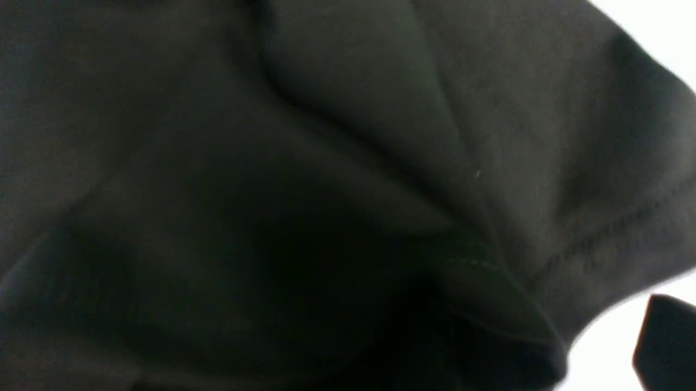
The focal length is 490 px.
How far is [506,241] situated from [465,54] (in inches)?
2.11

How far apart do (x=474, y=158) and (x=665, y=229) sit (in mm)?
56

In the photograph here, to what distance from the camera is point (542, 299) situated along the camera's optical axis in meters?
0.141

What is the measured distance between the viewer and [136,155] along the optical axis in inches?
5.53

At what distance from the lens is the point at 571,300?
142 mm

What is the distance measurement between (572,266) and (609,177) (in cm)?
2.7

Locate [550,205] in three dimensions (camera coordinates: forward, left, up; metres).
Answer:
(0.140, -0.054, 0.000)

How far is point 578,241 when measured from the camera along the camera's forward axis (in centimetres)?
14.0

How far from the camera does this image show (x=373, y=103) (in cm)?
13.4

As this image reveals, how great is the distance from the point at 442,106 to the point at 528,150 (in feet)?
0.091

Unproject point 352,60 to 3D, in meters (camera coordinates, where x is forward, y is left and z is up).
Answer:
(0.133, 0.002, 0.039)

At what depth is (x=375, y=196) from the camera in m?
0.138

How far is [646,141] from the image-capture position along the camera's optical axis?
135 mm

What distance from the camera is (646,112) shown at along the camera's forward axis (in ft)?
0.444

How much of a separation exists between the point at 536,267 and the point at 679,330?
4.8 cm

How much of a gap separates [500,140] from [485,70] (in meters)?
0.020

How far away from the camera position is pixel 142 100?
14.0cm

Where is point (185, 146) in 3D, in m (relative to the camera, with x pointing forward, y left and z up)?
(0.140, 0.049, 0.016)
